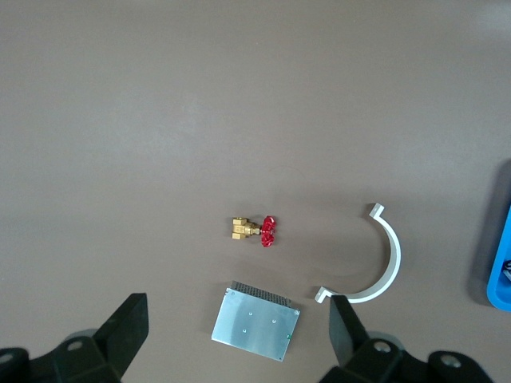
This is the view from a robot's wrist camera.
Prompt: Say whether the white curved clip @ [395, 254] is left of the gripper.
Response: No.

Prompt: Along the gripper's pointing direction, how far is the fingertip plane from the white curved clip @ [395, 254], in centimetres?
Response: 35.4 centimetres.

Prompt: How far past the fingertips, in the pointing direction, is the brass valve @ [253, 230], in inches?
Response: 13.9 inches.

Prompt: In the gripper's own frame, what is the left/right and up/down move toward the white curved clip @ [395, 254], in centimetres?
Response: Right by 24.3 centimetres / down by 7.0 centimetres.

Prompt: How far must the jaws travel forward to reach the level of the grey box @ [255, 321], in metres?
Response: 0.345 metres.

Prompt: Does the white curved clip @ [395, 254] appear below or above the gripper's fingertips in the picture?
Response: Above.

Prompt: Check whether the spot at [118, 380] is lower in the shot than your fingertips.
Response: Yes.

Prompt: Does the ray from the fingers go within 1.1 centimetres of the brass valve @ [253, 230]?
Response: No.

